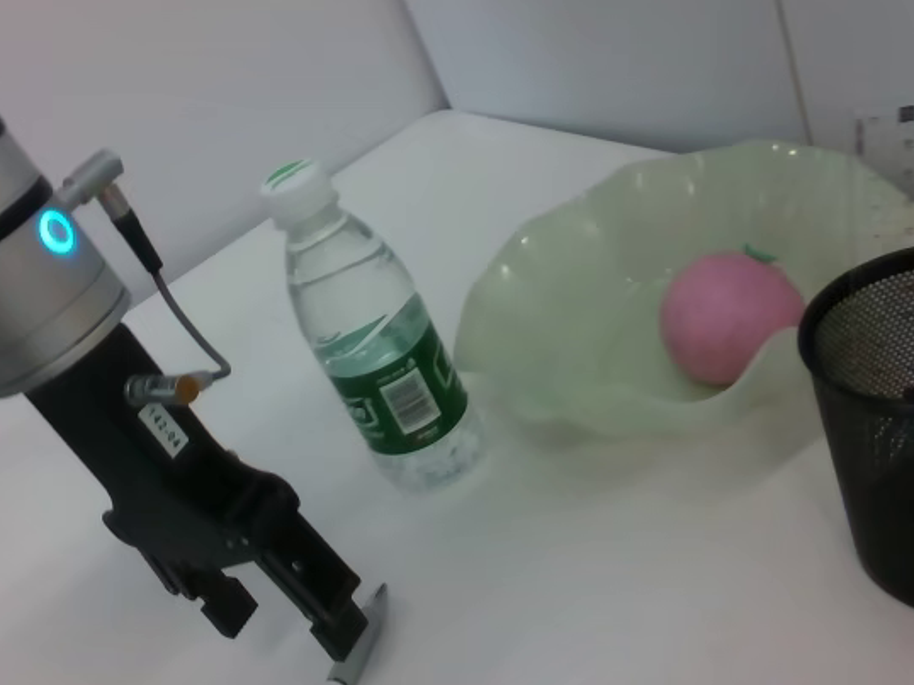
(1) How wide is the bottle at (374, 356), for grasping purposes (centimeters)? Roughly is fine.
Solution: 6 centimeters
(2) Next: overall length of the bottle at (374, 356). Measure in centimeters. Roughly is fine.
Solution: 18 centimeters
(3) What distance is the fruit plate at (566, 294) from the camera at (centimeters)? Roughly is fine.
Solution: 58 centimeters
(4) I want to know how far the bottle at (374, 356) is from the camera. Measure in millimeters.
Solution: 487 millimeters
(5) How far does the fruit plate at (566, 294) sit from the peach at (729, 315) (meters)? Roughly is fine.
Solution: 0.13 meters
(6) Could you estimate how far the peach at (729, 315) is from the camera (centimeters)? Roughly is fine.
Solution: 46 centimeters
